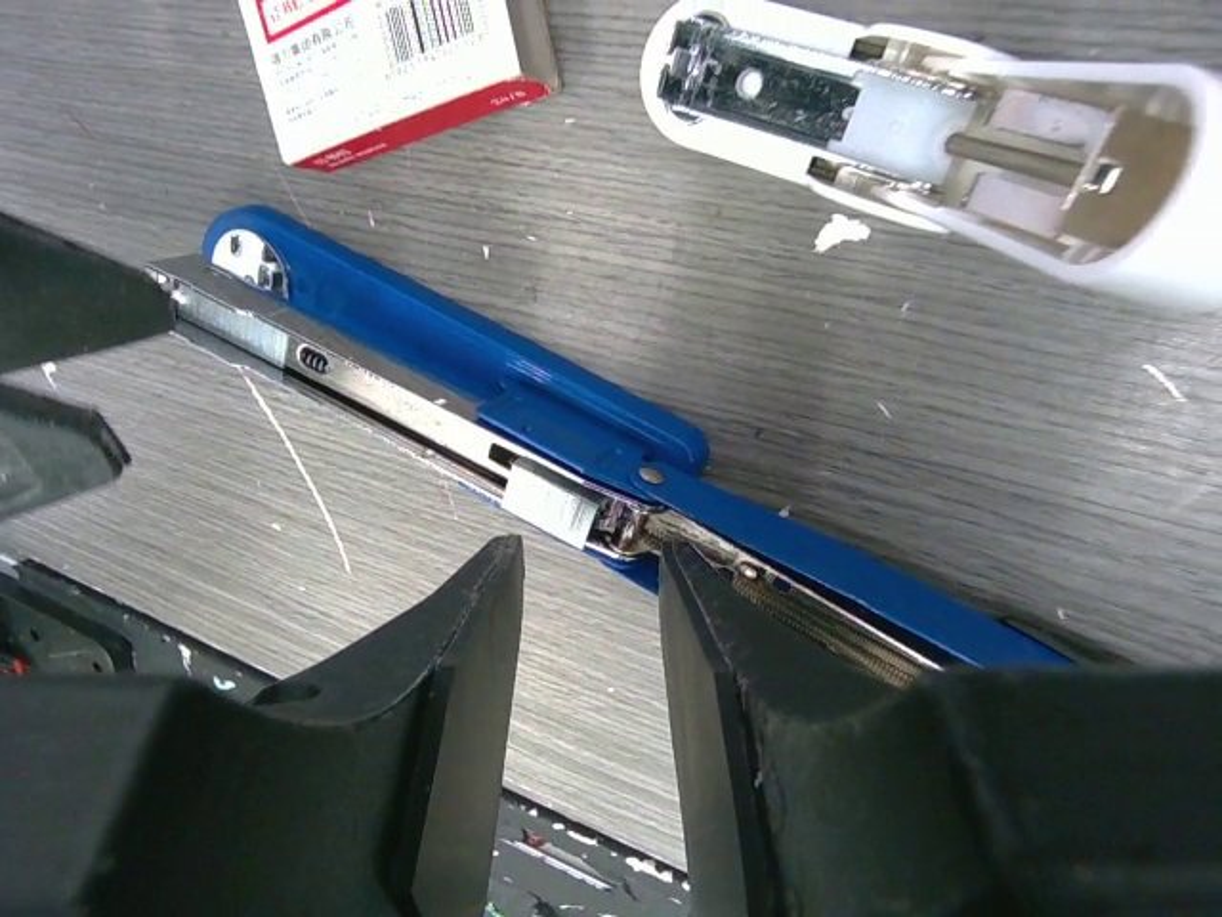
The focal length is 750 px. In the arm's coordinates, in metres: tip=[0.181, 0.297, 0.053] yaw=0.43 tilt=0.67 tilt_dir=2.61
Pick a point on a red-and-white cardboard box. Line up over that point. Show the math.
Red-and-white cardboard box: pixel (363, 77)
Where the gripper would land: (617, 531)
Error right in the picture ≈ -0.061 m
Error up in the picture ≈ 0.093 m
Picture right, in the arm's axes = (cos(yaw), sin(yaw)) = (cos(0.43), sin(0.43)) = (0.909, 0.417)
Picture up, in the arm's axes = (-sin(yaw), cos(yaw)) = (-0.417, 0.909)
Move = error right × picture right + error up × picture up = -0.061 × (0.909, 0.417) + 0.093 × (-0.417, 0.909) = (-0.094, 0.059) m
Target = tip + move = (0.181, 0.297) + (-0.094, 0.059) = (0.087, 0.356) m
Length of the move = √((-0.094)² + 0.059²) = 0.111 m
Lined up already (within 0.02 m)? 0.111 ≥ 0.02, so no
